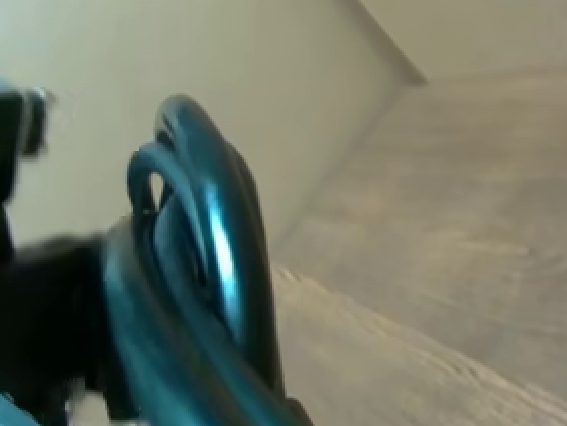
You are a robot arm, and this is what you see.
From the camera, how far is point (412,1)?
Somewhere near 91 cm.
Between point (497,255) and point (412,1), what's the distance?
That's roughly 42 cm.
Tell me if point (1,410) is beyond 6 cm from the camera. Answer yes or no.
Yes
